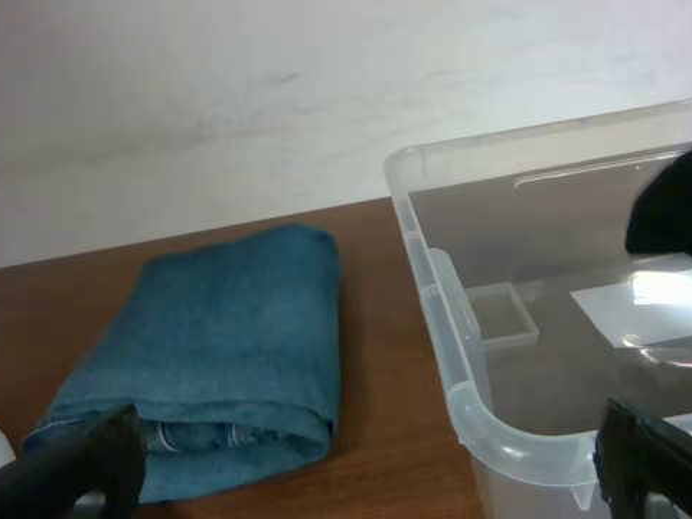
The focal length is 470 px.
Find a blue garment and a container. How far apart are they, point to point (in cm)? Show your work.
Blue garment: pixel (215, 353), depth ≈ 31.7 cm
Container: pixel (570, 323), depth ≈ 35.7 cm
Offset in the image plane ≈ 25.8 cm
Depth offset = 35.7 - 31.7 = 4.0 cm
Distance = √(offset in the image plane² + depth offset²) = √(25.8² + 4.0²) = 26.1 cm
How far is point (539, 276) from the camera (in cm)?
40.7
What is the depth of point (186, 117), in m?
0.563
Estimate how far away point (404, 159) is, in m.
0.351
